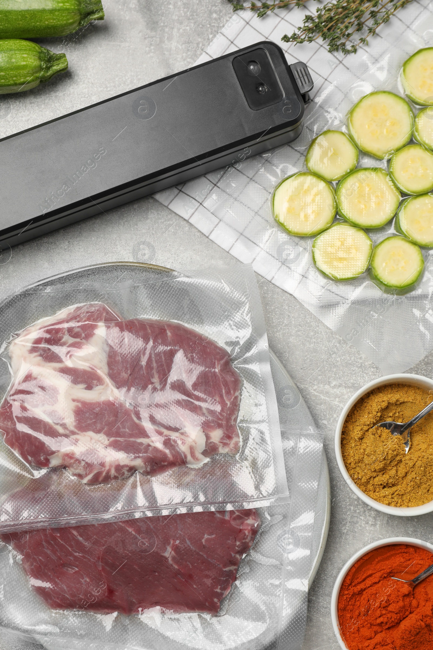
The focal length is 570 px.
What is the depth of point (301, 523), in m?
0.363
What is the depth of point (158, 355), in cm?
35.8
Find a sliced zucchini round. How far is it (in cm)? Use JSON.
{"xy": [381, 123], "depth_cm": 38.7}
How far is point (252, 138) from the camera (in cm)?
37.2
